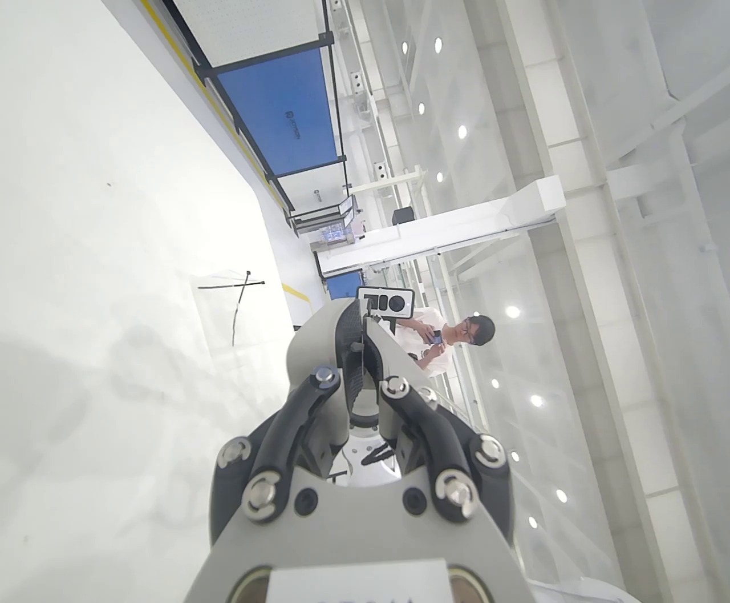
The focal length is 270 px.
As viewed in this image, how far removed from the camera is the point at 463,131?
3869 millimetres

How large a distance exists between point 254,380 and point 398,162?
5.768 m

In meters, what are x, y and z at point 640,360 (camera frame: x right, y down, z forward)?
(2.974, 0.458, 2.634)

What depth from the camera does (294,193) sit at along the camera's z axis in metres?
2.994

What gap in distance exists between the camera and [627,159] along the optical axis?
240.1 centimetres

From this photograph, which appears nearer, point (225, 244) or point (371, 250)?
point (225, 244)

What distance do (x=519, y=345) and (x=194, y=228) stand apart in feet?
15.046

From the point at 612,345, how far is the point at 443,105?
4159 millimetres

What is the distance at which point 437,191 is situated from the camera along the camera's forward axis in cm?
475.0

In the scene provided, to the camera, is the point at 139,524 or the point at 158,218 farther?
the point at 158,218

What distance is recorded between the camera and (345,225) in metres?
3.569

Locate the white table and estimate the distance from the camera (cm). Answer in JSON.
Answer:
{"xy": [113, 170], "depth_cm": 21.6}

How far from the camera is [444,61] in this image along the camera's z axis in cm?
384.0

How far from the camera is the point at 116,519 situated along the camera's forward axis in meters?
0.152

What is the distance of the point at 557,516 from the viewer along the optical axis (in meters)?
3.922

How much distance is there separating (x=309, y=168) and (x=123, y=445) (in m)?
3.005

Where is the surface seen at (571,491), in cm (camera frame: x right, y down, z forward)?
(307.5, 251.6, 361.0)

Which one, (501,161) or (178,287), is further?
(501,161)
